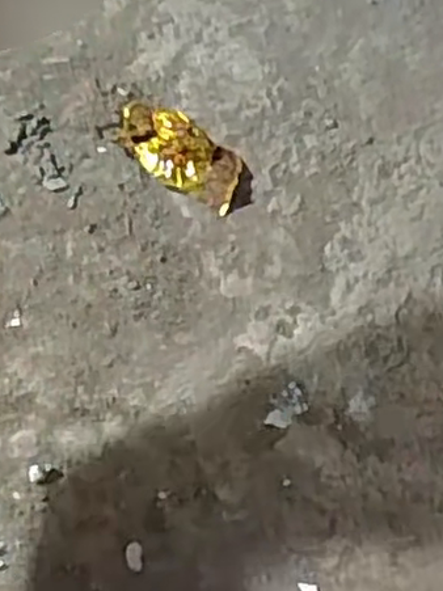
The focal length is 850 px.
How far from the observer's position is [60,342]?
17.24 inches

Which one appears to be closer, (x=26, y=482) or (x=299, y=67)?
(x=26, y=482)

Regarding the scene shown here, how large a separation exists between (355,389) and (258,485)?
2.78 inches

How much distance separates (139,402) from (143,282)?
0.063 metres

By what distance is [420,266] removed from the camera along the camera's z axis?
0.452 m

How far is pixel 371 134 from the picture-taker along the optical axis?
47.0 centimetres

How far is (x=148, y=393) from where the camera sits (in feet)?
1.428

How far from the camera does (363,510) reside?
16.75 inches

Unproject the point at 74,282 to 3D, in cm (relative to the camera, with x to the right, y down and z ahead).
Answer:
(-7.8, -0.7, 44.6)

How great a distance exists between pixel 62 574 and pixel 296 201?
0.748 ft

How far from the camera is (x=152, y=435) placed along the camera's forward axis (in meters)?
0.429

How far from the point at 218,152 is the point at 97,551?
216 mm

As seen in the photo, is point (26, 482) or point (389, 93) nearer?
point (26, 482)

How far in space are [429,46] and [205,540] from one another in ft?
0.972

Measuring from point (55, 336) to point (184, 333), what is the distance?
6.7 cm

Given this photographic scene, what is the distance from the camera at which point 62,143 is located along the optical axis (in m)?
0.462

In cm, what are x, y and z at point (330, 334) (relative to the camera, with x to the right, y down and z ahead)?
(5.7, 2.1, 44.5)

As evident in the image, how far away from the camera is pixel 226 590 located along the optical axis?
0.410 m

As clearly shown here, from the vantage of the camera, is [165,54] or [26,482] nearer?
[26,482]

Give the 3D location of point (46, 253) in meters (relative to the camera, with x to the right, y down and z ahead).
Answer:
(-0.093, -0.022, 0.449)

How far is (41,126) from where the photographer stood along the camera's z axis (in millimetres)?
466
